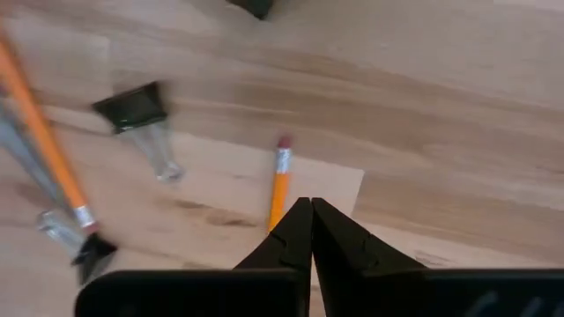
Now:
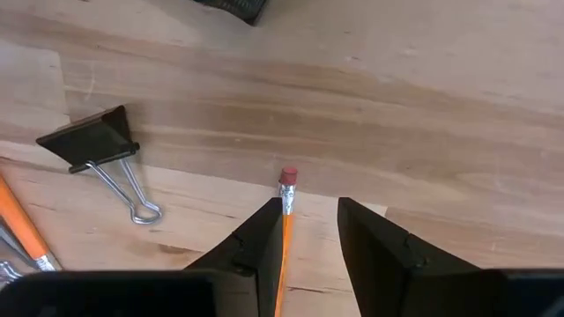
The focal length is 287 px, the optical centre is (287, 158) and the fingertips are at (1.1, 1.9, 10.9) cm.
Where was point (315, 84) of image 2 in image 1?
[309, 68]
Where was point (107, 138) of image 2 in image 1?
[144, 107]
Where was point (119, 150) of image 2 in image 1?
[152, 117]
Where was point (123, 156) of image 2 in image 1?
[155, 122]
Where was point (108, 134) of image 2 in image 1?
[146, 104]
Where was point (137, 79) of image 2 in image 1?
[170, 61]
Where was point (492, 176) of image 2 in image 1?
[450, 148]
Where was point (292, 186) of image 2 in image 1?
[287, 151]
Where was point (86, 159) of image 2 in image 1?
[125, 124]
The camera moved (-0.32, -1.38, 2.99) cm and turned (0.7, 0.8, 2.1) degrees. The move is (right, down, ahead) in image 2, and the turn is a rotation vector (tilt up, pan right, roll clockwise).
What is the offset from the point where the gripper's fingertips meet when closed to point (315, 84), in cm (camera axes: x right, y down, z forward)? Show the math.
In image 1: (309, 68)
Lens distortion: small
With the camera's turn undone = (309, 68) rotated by (-0.7, -0.8, -2.1) degrees = (302, 71)
Shift in x = 302 − 315 = -13 px
Pixels from centre = 302 − 287 = 15 px
Depth = (focal length × move right − pixels from centre × move ahead) ÷ shift = (287 × (-0.32) − 15 × 2.99) ÷ (-13) = (-91.84 − 44.85) ÷ (-13) = -136.69 ÷ (-13) = 10.5 cm
Right of the camera = (x − centre x) × depth ÷ focal length = (315 − 287) × 10.5 ÷ 287 = 1.0 cm
Down from the camera = (y − centre y) × depth ÷ focal length = (84 − 158) × 10.5 ÷ 287 = -2.7 cm
Offset = (right, down, depth) − fingertips = (1.0, -2.7, 10.5) − (1.1, 1.9, 10.9) = (-0.1, -4.6, -0.4) cm
Between the fingers? no
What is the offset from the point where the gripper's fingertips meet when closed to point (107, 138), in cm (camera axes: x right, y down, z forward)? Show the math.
In image 1: (144, 107)
Lens distortion: small
With the camera's turn undone = (144, 107) rotated by (-0.7, -0.8, -2.1) degrees = (138, 116)
Shift in x = 138 − 107 = 31 px
Pixels from centre = 138 − 287 = -149 px
Depth = (focal length × move right − pixels from centre × move ahead) ÷ shift = (287 × (-0.32) − (-149) × 2.99) ÷ 31 = (-91.84 − (-445.51)) ÷ 31 = 353.67 ÷ 31 = 11.4 cm
Right of the camera = (x − centre x) × depth ÷ focal length = (107 − 287) × 11.4 ÷ 287 = -7.1 cm
Down from the camera = (y − centre y) × depth ÷ focal length = (138 − 158) × 11.4 ÷ 287 = -0.8 cm
Offset = (right, down, depth) − fingertips = (-7.1, -0.8, 11.4) − (1.1, 1.9, 10.9) = (-8.2, -2.7, 0.5) cm
Between the fingers? no
